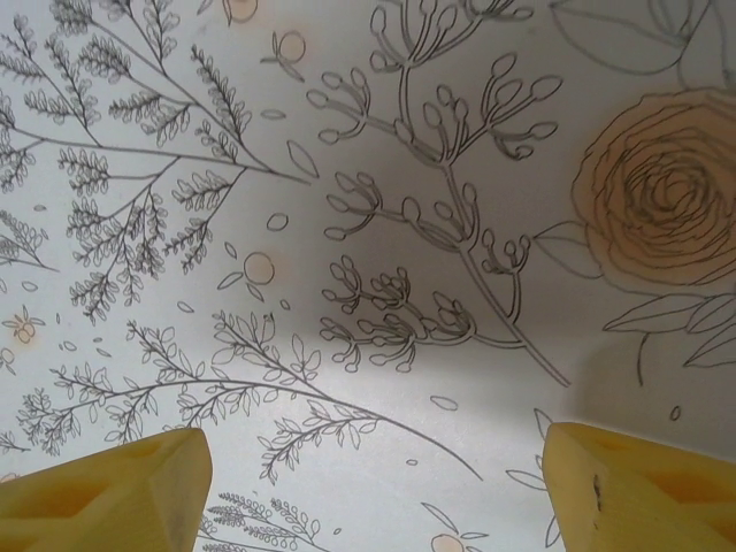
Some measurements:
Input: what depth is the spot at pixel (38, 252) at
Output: approx. 5.6 in
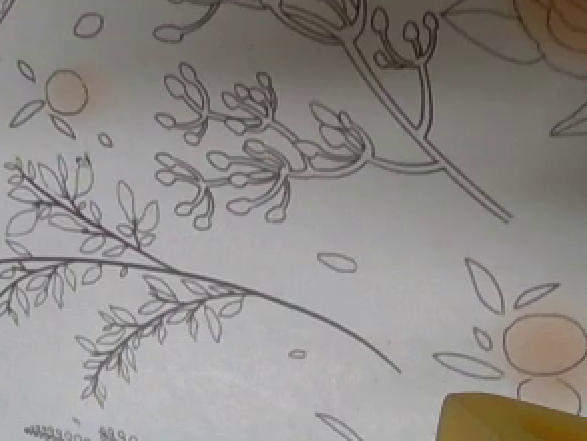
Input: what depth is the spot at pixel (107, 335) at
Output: approx. 6.2 in
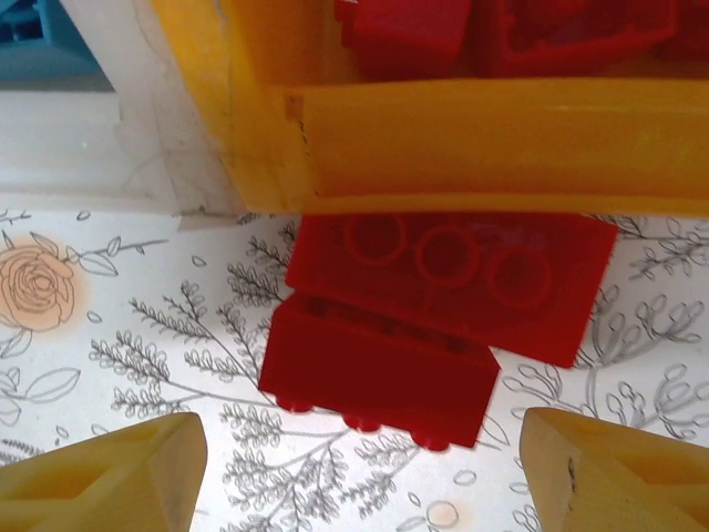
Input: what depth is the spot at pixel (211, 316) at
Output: approx. 4.9 in
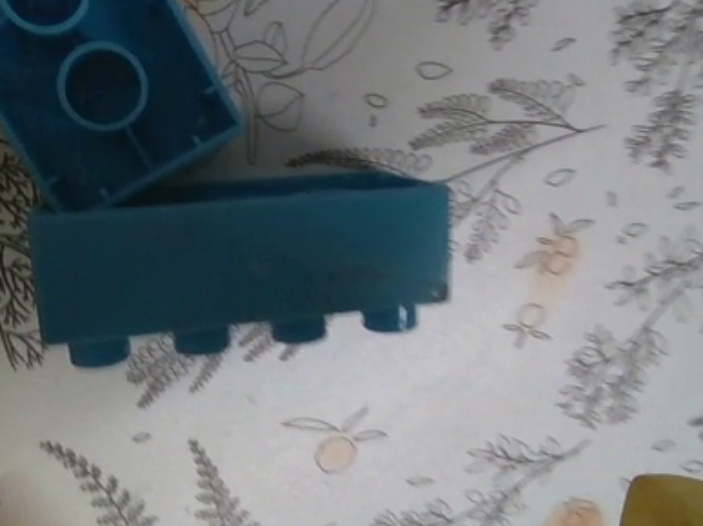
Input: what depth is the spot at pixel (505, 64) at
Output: approx. 5.7 in
